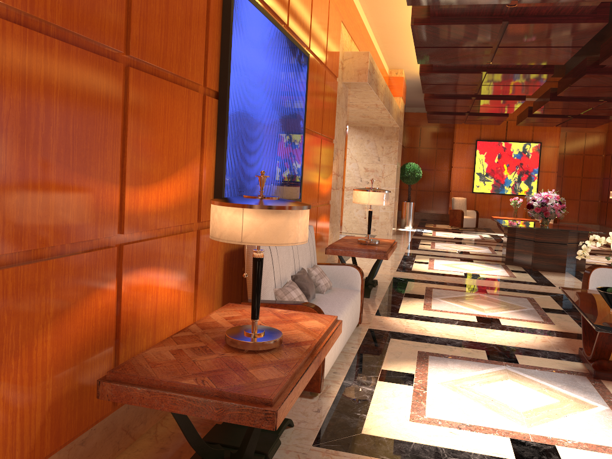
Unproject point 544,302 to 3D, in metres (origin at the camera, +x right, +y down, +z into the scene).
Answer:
(2.96, 1.16, 6.58)

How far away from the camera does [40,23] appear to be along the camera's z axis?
1.85 meters

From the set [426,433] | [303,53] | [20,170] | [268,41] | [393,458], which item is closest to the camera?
[20,170]

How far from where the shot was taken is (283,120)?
450 cm

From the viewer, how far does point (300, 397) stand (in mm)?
3347

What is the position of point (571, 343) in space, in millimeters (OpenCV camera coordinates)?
(2438, 1242, 4870)

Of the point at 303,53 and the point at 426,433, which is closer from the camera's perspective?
the point at 426,433

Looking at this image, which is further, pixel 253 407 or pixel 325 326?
pixel 325 326

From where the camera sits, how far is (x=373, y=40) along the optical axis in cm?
1020

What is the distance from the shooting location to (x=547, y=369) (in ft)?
13.5

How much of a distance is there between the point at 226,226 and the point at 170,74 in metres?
0.99

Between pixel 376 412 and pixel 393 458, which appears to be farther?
pixel 376 412

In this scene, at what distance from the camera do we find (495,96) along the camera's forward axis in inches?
458

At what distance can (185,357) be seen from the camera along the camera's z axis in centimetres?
224

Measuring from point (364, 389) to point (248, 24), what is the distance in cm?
257

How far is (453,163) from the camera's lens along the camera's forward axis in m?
17.6

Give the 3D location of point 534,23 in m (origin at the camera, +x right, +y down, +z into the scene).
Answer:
(2.62, -2.12, 6.07)

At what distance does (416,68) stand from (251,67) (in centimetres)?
1018

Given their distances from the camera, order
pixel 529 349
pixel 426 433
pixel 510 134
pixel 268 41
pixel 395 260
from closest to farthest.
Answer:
pixel 426 433
pixel 268 41
pixel 529 349
pixel 395 260
pixel 510 134

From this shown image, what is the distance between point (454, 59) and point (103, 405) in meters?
7.22

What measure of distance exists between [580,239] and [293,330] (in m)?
8.09

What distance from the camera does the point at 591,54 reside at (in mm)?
10728

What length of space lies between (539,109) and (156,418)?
12084mm
